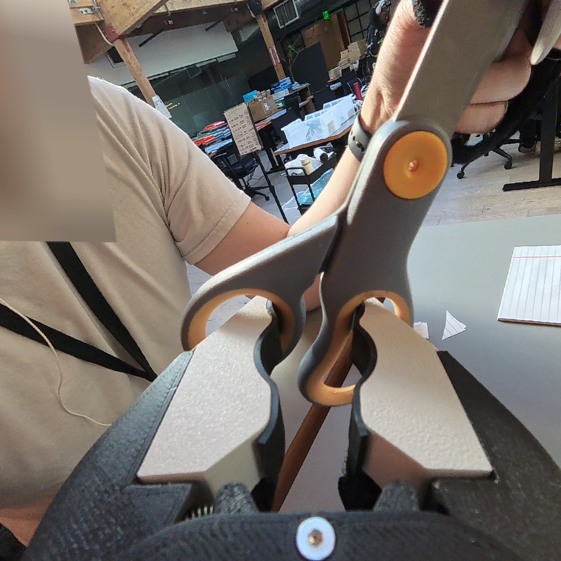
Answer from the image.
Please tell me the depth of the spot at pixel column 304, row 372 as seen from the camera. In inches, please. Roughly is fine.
About 5 inches.
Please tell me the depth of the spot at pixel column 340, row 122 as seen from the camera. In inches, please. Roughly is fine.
About 124 inches.
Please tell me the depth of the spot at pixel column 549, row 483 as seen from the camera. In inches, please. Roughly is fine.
About 2 inches.
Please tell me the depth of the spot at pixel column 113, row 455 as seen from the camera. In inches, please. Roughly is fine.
About 3 inches.
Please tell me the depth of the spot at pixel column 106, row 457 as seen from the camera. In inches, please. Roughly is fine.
About 3 inches.
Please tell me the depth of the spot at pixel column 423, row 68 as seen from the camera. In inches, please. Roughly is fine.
About 3 inches.
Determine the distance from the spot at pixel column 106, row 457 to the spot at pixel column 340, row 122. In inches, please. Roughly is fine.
About 138 inches.
